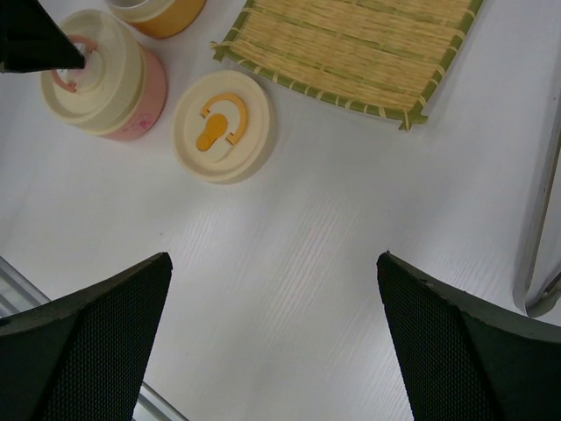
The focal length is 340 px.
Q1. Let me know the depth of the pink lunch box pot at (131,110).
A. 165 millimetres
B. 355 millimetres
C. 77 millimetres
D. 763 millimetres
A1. B

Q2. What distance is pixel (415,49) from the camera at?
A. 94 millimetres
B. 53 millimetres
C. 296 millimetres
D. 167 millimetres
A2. C

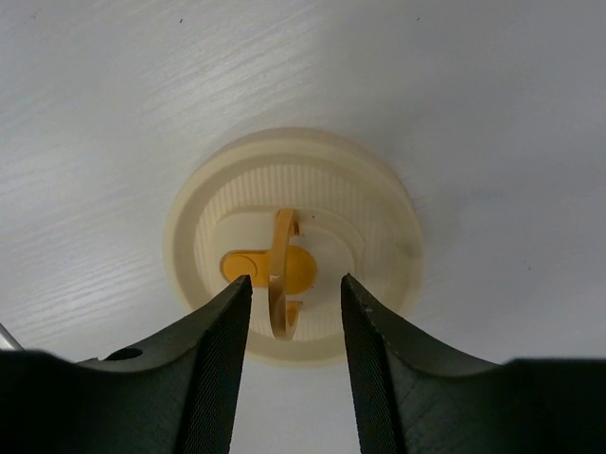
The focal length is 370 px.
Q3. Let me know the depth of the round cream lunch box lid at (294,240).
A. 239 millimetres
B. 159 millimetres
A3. B

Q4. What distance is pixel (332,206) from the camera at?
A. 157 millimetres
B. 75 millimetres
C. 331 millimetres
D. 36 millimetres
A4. A

